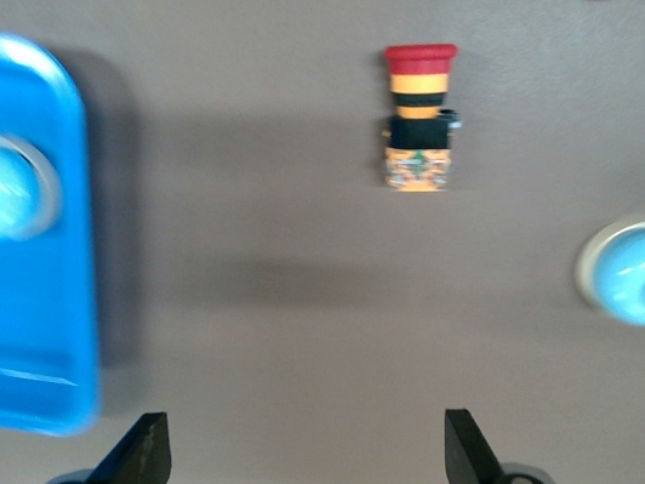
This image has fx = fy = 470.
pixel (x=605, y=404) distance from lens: 317 mm
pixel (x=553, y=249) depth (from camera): 289 mm
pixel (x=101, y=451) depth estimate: 378 mm
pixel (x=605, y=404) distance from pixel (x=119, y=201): 359 mm
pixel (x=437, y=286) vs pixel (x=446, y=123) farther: pixel (x=437, y=286)
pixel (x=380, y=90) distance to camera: 271 mm
